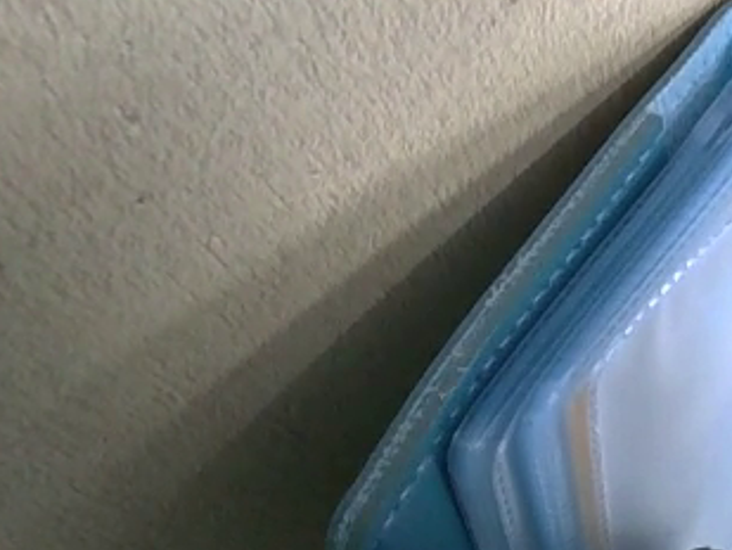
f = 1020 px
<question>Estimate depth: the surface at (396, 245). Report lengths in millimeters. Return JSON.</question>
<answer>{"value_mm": 111}</answer>
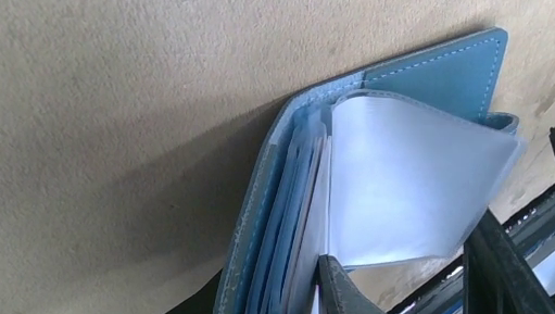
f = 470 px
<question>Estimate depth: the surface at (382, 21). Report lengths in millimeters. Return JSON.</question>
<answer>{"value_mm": 131}</answer>
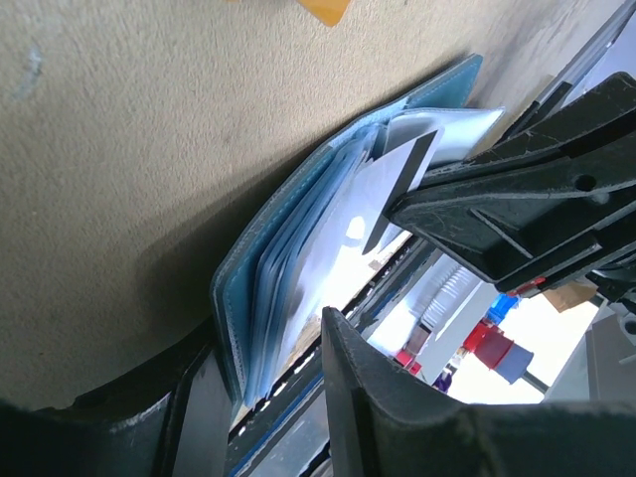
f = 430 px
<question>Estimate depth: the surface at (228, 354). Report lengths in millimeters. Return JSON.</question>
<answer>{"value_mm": 120}</answer>
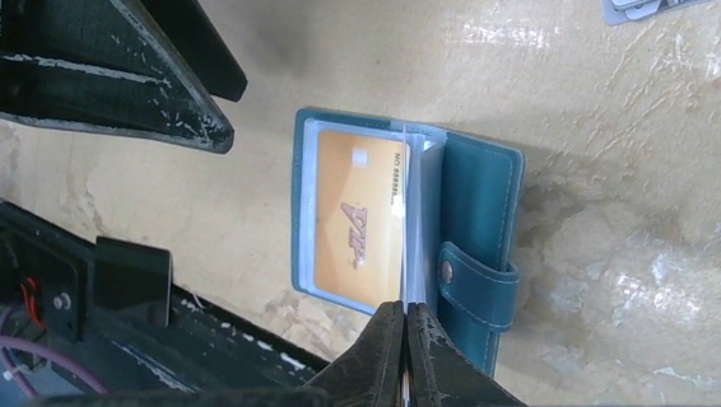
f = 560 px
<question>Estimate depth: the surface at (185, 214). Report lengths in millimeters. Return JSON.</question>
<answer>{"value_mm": 374}</answer>
